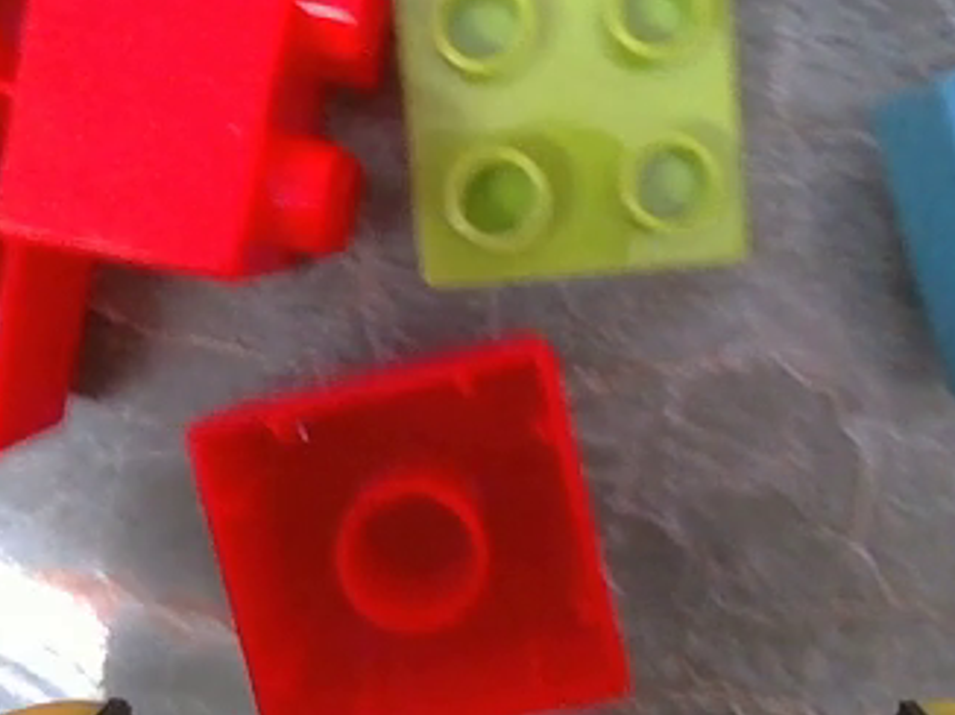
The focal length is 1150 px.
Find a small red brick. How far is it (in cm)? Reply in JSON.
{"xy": [411, 555], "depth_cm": 10.3}
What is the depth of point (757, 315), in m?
0.120
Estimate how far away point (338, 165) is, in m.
0.093
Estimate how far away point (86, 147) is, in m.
0.086
